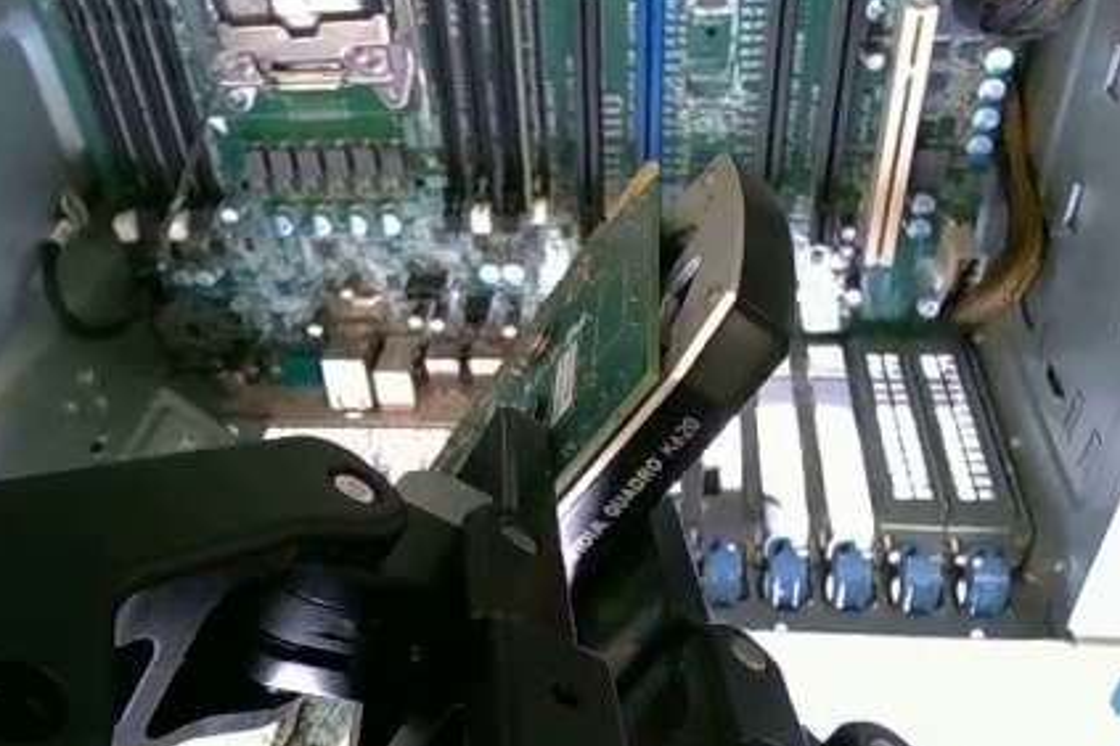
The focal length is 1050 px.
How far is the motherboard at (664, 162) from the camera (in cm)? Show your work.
Physical size ≈ 32.2 cm
Endpoints: (86, 162), (991, 162)
Size in the image = 991 - 86 = 905 px
Distance from the camera = focal length * physical size / size in the image = 1050 * 32.2 / 905 = 37.4 cm
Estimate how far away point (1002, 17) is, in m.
0.256
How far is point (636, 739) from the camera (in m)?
0.114
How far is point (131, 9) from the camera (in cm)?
34.3
